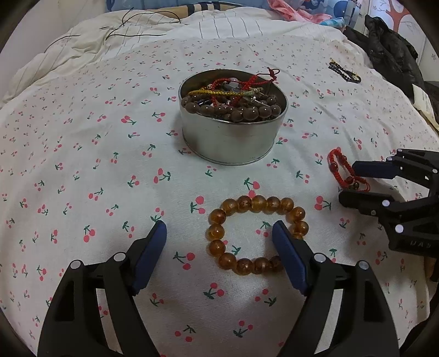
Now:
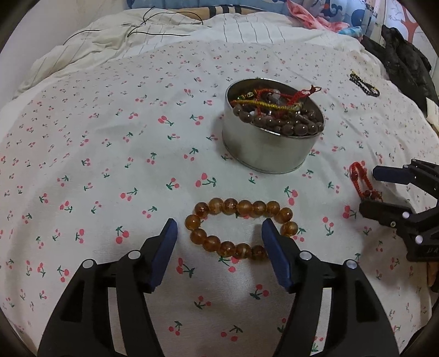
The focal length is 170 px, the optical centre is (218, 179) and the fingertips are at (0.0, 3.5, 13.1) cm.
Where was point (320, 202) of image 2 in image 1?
[285, 193]
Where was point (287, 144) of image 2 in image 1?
[240, 131]
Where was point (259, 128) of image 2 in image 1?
[207, 117]
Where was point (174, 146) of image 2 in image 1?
[135, 144]
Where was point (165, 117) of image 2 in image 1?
[129, 116]
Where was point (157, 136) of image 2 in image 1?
[120, 136]
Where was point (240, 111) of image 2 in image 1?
[187, 103]
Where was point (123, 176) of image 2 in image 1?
[91, 177]
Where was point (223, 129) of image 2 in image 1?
[182, 123]
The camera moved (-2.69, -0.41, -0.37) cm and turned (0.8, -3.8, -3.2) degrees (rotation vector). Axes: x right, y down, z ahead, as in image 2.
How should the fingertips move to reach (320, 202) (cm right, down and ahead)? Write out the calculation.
Match in image 1: (285, 193)
Lens distortion: too large to triangulate
Depth ≈ 13.3 cm
Right of the camera ≈ 9.2 cm
Down from the camera ≈ 2.1 cm
From the fingertips = (right, down, depth) − fingertips = (9.2, 2.1, 13.3) − (0.0, 3.5, 13.1) = (9.2, -1.4, 0.2) cm
Between the fingers? no
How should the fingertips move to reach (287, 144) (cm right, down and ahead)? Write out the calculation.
Match in image 1: (240, 131)
Lens distortion: too large to triangulate
Depth ≈ 11.9 cm
Right of the camera ≈ 5.2 cm
Down from the camera ≈ -2.7 cm
From the fingertips = (right, down, depth) − fingertips = (5.2, -2.7, 11.9) − (0.0, 3.5, 13.1) = (5.2, -6.2, -1.2) cm
Between the fingers? no
